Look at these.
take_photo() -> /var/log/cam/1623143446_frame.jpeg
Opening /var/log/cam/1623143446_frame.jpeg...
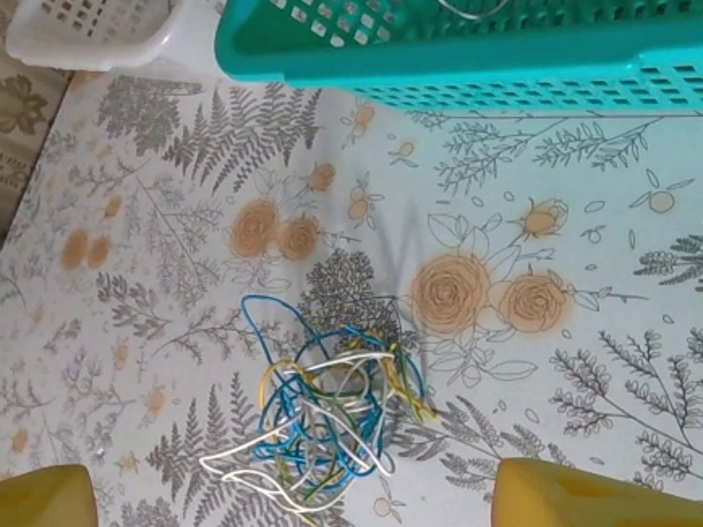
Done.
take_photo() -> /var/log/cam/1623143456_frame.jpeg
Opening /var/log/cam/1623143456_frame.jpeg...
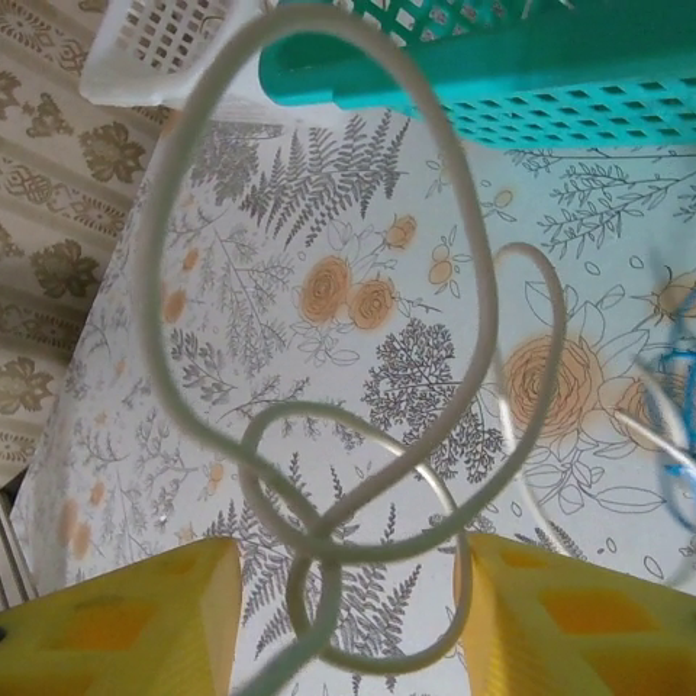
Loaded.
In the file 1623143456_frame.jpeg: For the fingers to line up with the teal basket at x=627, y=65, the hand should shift 5.5cm to the right.
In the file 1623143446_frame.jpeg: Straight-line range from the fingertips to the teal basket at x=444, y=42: 17.2cm.
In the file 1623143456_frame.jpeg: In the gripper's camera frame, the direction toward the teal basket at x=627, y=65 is up.
